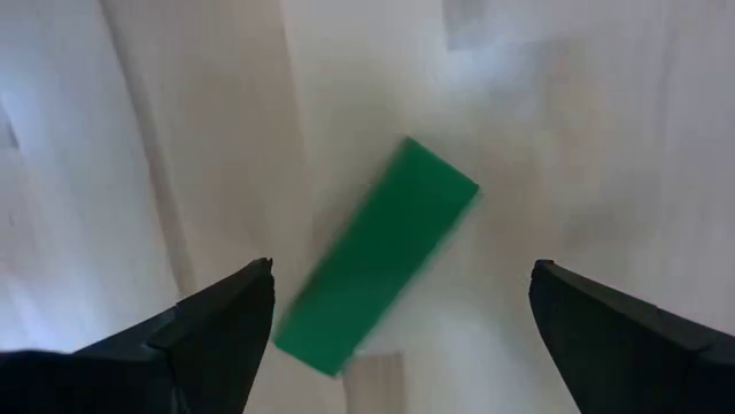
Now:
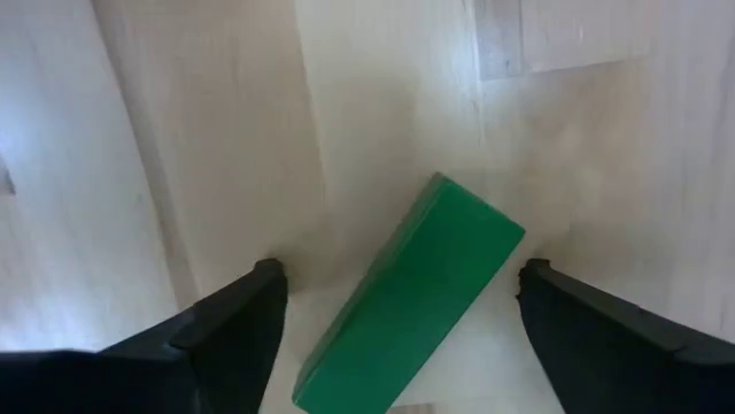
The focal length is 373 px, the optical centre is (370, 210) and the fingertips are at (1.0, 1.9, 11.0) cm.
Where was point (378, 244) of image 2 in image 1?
[348, 205]
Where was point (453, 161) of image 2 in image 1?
[420, 125]
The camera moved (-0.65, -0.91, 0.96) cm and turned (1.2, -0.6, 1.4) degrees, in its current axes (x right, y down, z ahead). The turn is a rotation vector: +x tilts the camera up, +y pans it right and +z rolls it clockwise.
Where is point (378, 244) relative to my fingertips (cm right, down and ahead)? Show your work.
Match in image 1: (348, 205)
Lens distortion: small
With the camera's turn undone = (348, 205) rotated by (-1.2, 0.6, -1.4) degrees = (352, 213)
Parallax in y = 213 - 244 = -31 px
Pixels from centre = 213 - 210 = 3 px
Depth = (focal length * move down - pixels from centre * move ahead) / parallax = (373 * (-0.91) - 3 * 0.96) / (-31) = (-339.43 - 2.88) / (-31) = -342.31 / (-31) = 11.0 cm
Right of the camera = (x - centre x) * depth / focal length = (378 - 370) * 11.0 / 373 = 0.2 cm
Down from the camera = (y - centre y) * depth / focal length = (244 - 210) * 11.0 / 373 = 1.0 cm
From the fingertips = (right, down, depth) - fingertips = (0.2, 1.0, 11.0) - (1.0, 1.9, 11.0) = (-0.8, -0.9, 0.0) cm
Would closing now pinch that exact spot? yes
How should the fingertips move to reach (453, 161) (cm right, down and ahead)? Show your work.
Match in image 1: (420, 125)
Lens distortion: small
With the camera's turn undone = (420, 125) rotated by (-1.2, 0.6, -1.4) degrees = (422, 132)
Parallax in x = 422 - 453 = -31 px
Pixels from centre = 422 - 370 = 52 px
Depth = (focal length * move right - pixels from centre * move ahead) / parallax = (373 * (-0.65) - 52 * 0.96) / (-31) = (-242.45 - 49.92) / (-31) = -292.37 / (-31) = 9.4 cm
Right of the camera = (x - centre x) * depth / focal length = (453 - 370) * 9.4 / 373 = 2.1 cm
Down from the camera = (y - centre y) * depth / focal length = (161 - 210) * 9.4 / 373 = -1.2 cm
From the fingertips = (right, down, depth) - fingertips = (2.1, -1.2, 9.4) - (1.0, 1.9, 11.0) = (1.1, -3.1, -1.6) cm
Would closing now pinch that exact spot? no
